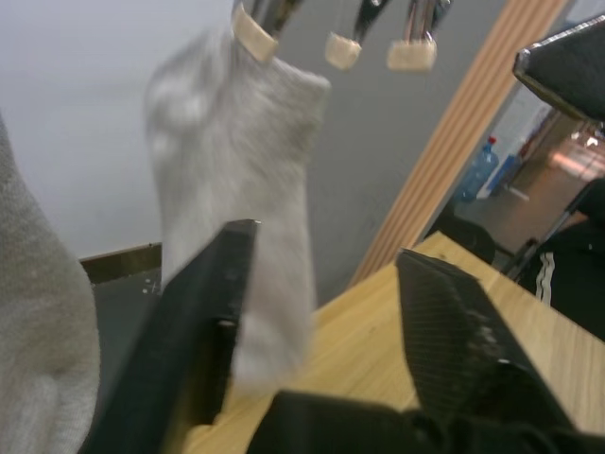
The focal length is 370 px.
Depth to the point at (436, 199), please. 63.6 centimetres.
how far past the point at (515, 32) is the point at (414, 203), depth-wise 16.3 centimetres.
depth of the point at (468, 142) 58.0 centimetres.
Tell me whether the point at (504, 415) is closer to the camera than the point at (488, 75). Yes.
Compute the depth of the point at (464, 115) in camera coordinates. 57.3 centimetres.
